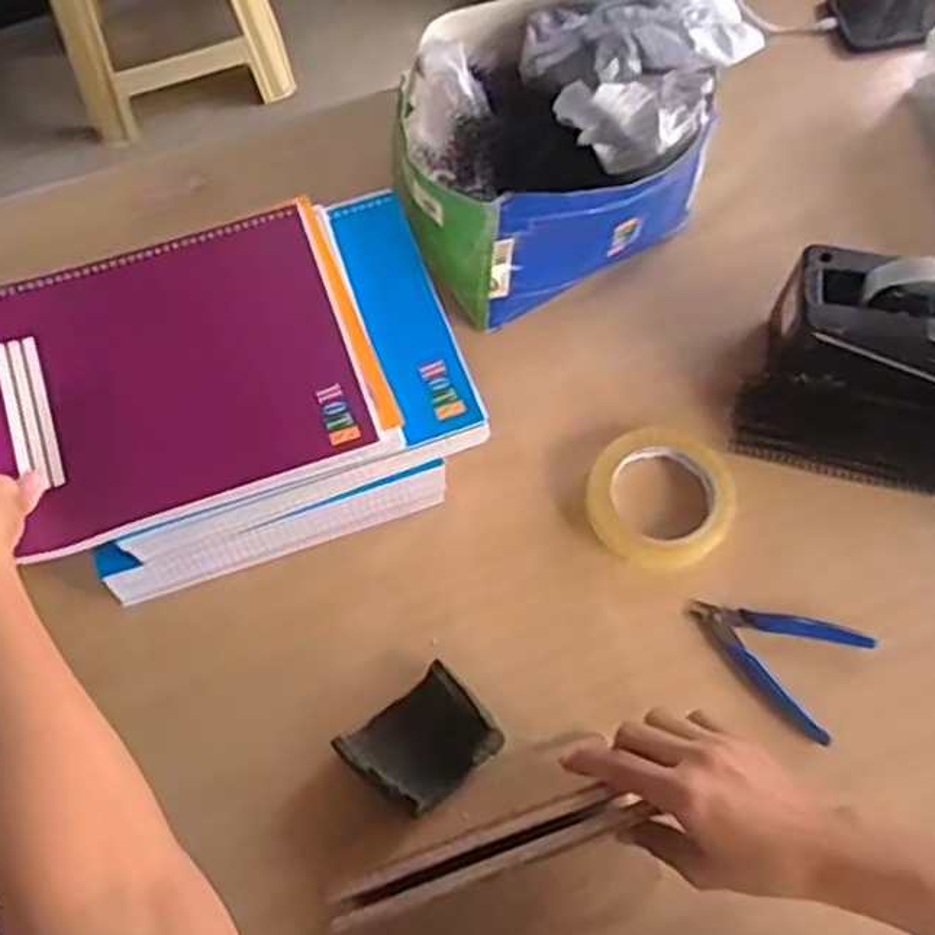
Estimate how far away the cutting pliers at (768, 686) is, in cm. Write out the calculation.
Edges: (691, 602), (829, 745)
Physical size across the line of sight ≈ 13.9 cm
Size in the image = √((829 - 691)² + (745 - 602)²) = 199 px
Focal length ≈ 910 px
Depth = focal length · physical size / size in the image = 910 · 13.9 / 199 = 63.6 cm
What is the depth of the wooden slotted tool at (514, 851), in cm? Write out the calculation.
Edges: (330, 921), (644, 801)
Physical size across the line of sight ≈ 18.7 cm
Size in the image = √((644 - 330)² + (921 - 801)²) = 336 px
Depth = focal length · physical size / size in the image = 910 · 18.7 / 336 = 50.6 cm
